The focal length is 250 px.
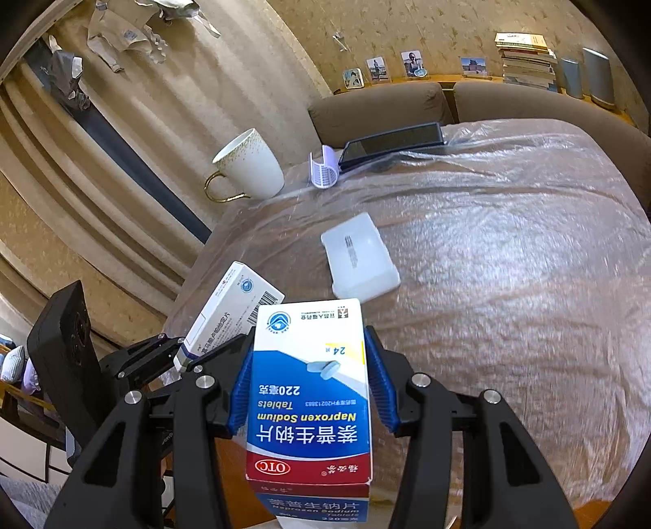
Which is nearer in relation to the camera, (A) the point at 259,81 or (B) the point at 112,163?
(B) the point at 112,163

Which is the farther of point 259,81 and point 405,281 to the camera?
point 259,81

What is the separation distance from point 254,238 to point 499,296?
326 mm

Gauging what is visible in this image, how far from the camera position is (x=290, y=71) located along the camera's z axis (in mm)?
1227

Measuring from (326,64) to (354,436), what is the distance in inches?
75.57

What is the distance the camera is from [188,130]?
106.4 centimetres

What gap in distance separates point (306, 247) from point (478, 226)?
19.3 centimetres

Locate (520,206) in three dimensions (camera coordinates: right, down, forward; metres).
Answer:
(0.199, -0.064, 0.172)

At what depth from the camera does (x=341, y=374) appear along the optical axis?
76mm

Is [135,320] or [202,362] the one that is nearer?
[202,362]

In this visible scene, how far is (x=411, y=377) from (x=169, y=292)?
1.579 metres

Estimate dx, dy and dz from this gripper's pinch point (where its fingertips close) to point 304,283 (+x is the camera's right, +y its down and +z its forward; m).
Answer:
(-0.011, -0.026, 0.136)

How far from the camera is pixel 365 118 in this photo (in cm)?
116.0

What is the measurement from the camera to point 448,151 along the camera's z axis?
25.9 centimetres

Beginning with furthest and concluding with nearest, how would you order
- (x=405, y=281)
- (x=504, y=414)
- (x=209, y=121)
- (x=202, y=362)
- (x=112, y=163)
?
(x=209, y=121) → (x=112, y=163) → (x=405, y=281) → (x=202, y=362) → (x=504, y=414)

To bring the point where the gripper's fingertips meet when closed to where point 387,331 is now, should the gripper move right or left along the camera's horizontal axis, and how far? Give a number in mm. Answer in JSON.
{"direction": "right", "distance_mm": 57}

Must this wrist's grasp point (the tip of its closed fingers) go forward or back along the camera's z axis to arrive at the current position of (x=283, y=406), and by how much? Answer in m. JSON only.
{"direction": "back", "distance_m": 0.058}

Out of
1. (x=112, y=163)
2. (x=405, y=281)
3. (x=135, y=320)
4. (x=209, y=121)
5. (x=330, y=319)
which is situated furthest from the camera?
(x=135, y=320)

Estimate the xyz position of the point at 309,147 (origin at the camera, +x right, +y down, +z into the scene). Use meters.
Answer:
(-0.025, -0.855, 1.552)

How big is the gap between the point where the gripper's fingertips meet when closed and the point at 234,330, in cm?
7.2

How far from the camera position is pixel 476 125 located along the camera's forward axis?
26.0cm

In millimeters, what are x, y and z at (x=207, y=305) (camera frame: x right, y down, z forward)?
(-75, 22, 165)

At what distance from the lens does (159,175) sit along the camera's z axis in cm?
107.8

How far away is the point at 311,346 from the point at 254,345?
0.021 meters

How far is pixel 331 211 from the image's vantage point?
312mm

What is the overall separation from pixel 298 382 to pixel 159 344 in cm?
16.3

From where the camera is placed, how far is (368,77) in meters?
1.132
